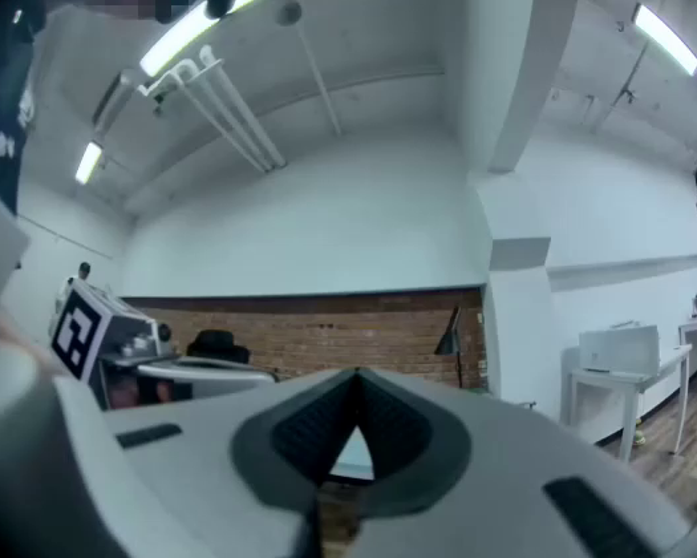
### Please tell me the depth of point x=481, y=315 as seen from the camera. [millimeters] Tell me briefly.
In camera coordinates, point x=481, y=315 has a depth of 1142 mm.

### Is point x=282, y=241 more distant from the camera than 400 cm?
no

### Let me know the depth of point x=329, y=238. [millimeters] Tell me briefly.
Point x=329, y=238 lies at roughly 1423 mm from the camera.

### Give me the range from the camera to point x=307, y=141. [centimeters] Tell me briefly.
The camera sees point x=307, y=141 at a depth of 184.1 cm.

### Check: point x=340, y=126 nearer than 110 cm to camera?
no

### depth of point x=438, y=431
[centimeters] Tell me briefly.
In camera coordinates, point x=438, y=431 has a depth of 4.9 cm.

